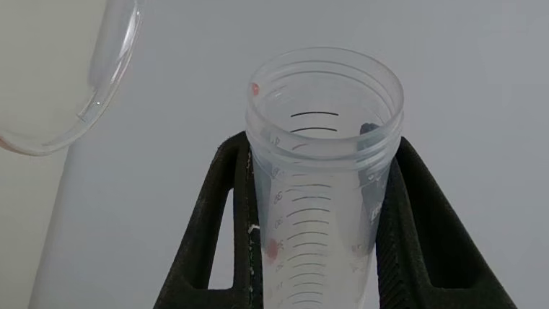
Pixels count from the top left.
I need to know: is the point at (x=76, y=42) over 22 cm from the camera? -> Yes
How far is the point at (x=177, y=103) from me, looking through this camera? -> Approximately 35.4 cm
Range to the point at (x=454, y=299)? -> Approximately 10.5 cm
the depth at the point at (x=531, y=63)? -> Approximately 35.6 cm
